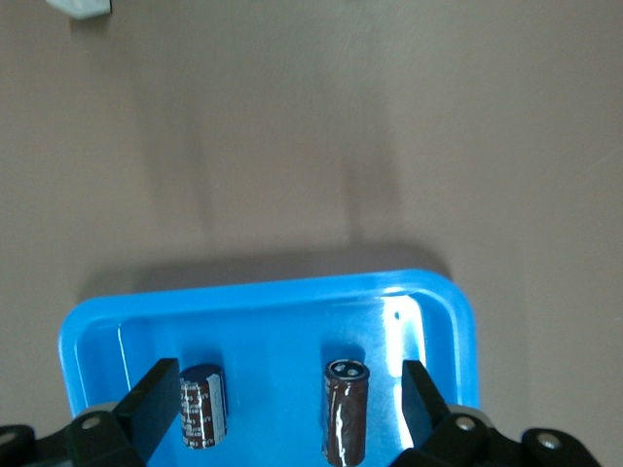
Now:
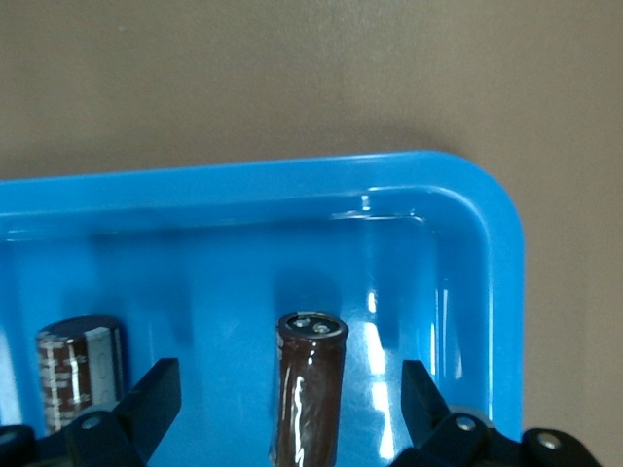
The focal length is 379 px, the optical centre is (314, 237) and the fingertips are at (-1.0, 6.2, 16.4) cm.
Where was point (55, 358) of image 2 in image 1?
[191, 395]
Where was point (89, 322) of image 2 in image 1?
[204, 370]
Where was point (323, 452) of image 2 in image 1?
[357, 449]
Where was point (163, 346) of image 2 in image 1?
[249, 383]
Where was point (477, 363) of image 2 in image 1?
[450, 393]
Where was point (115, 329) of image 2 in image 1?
[221, 374]
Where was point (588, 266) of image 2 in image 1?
[526, 324]
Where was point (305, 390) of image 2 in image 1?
[344, 411]
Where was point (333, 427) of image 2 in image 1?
[362, 433]
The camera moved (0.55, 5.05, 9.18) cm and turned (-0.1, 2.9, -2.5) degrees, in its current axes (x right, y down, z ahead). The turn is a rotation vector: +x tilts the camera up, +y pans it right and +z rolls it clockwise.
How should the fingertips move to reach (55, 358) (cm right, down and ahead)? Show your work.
Same point in image 1: (191, 395)
Lens distortion: small
With the camera's turn undone = (191, 395) rotated by (0.1, -2.9, 2.5) degrees = (163, 391)
Parallax in x = 163 - 55 = 108 px
Pixels from centre = 163 - 314 = -151 px
Depth = (focal length * move right - pixels from centre * move ahead) / parallax = (379 * 0.55 - (-151) * 9.18) / 108 = (208.45 - (-1386.18)) / 108 = 1594.63 / 108 = 14.8 cm
Right of the camera = (x - centre x) * depth / focal length = (55 - 314) * 14.8 / 379 = -10.1 cm
Down from the camera = (y - centre y) * depth / focal length = (358 - 237) * 14.8 / 379 = 4.7 cm
From the fingertips = (right, down, depth) - fingertips = (-10.1, 4.7, 14.8) - (-1.0, 6.2, 16.4) = (-9.1, -1.5, -1.6) cm
Between the fingers? no
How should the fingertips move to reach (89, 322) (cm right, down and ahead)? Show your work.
Same point in image 1: (204, 370)
Lens distortion: small
With the camera's turn undone = (204, 370) rotated by (0.1, -2.9, 2.5) degrees = (177, 366)
Parallax in x = 177 - 89 = 88 px
Pixels from centre = 177 - 314 = -137 px
Depth = (focal length * move right - pixels from centre * move ahead) / parallax = (379 * 0.55 - (-137) * 9.18) / 88 = (208.45 - (-1257.66)) / 88 = 1466.11 / 88 = 16.7 cm
Right of the camera: about -10.1 cm
Down from the camera: about 3.8 cm
From the fingertips = (right, down, depth) - fingertips = (-10.1, 3.8, 16.7) - (-1.0, 6.2, 16.4) = (-9.1, -2.4, 0.3) cm
Between the fingers? no
